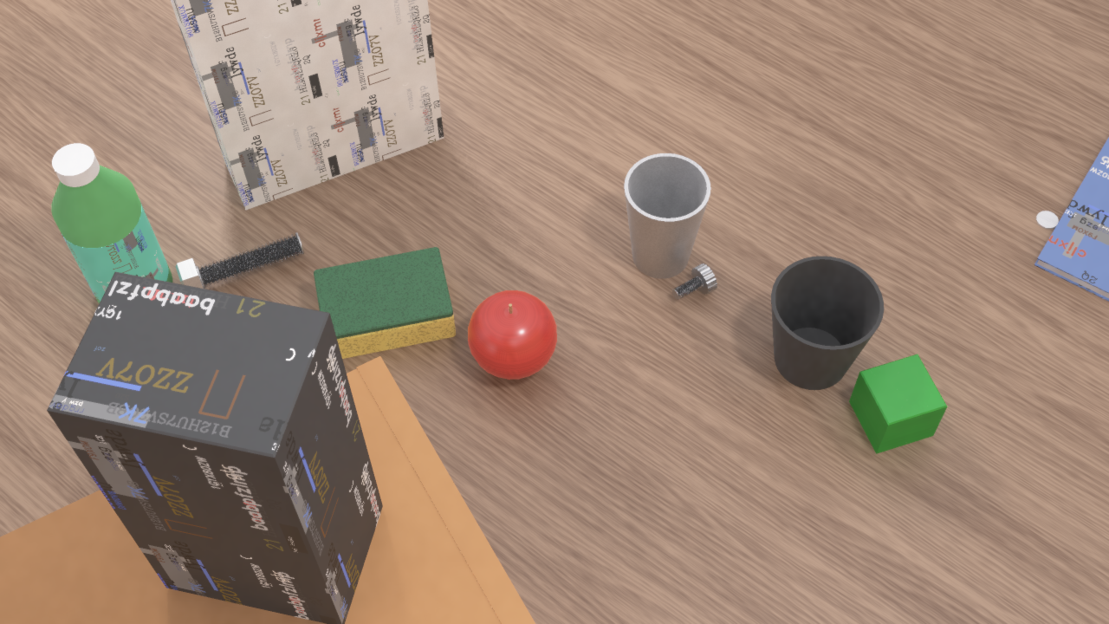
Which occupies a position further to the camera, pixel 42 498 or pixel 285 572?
pixel 42 498

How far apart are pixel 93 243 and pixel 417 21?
30.1cm

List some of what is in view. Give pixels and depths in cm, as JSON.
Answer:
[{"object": "bolt", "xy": [698, 282], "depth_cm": 108.6}, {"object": "bottle", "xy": [103, 221], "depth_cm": 99.5}]

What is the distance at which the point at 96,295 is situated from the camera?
3.530 feet

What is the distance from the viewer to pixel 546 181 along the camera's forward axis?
116.4 cm

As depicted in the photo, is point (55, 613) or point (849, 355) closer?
point (55, 613)

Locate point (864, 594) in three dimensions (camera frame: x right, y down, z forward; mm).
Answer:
(220, 200, 959)

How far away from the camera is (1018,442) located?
3.356ft

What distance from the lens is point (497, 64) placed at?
1.239 meters

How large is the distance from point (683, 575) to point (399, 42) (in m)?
0.470

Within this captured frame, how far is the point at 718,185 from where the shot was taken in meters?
1.160

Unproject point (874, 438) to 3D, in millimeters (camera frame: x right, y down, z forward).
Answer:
(240, 95, 1012)

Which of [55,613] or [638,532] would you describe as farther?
[638,532]

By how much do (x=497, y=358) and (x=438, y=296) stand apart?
79mm

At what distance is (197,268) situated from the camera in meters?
1.088

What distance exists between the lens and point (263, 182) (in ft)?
3.714

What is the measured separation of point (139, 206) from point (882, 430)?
58.1 centimetres

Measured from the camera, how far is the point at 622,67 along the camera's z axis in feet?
4.054
